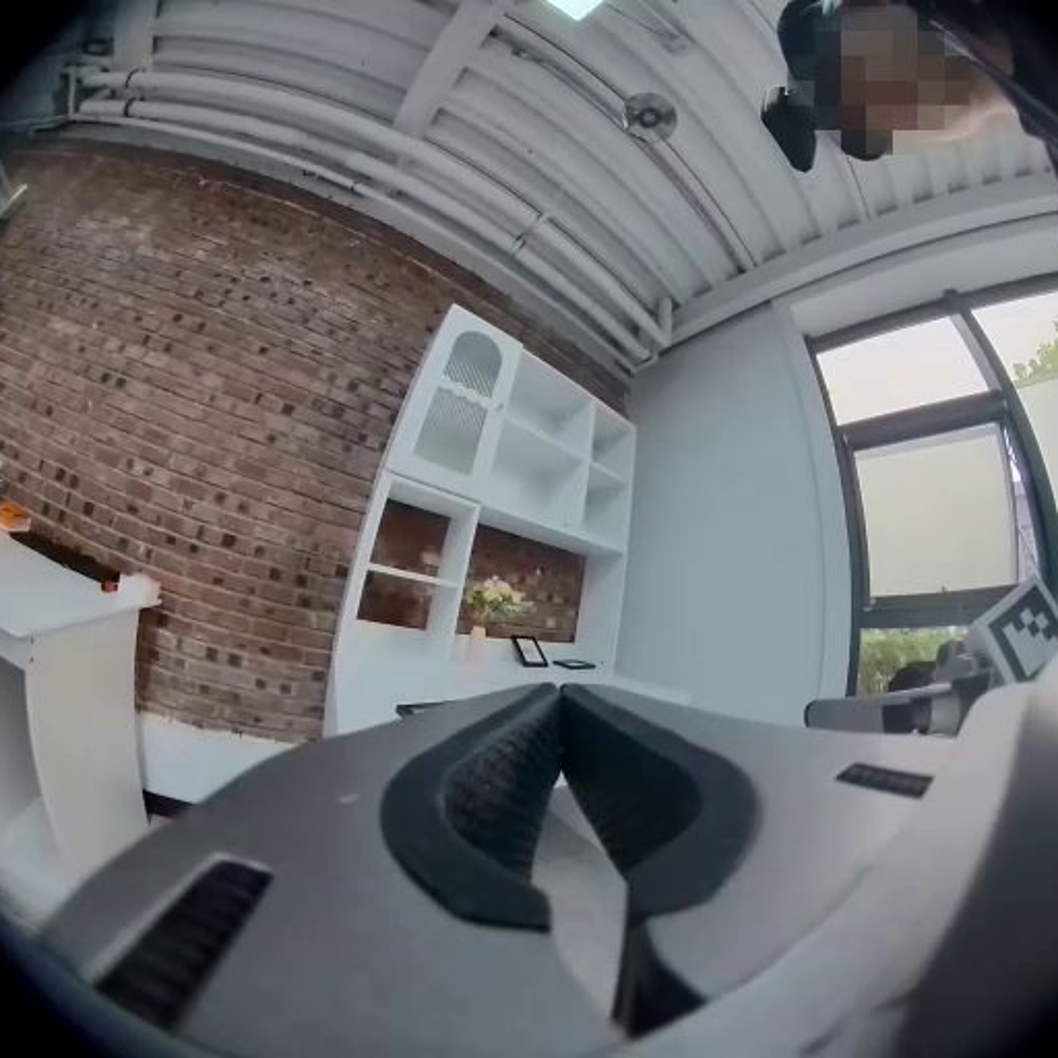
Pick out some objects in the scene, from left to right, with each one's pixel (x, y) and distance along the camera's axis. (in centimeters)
1. white counter: [387, 670]; 66.4 cm
2. white shelf cabinet: [486, 432]; 93.6 cm
3. black picture frame: [530, 654]; 112.9 cm

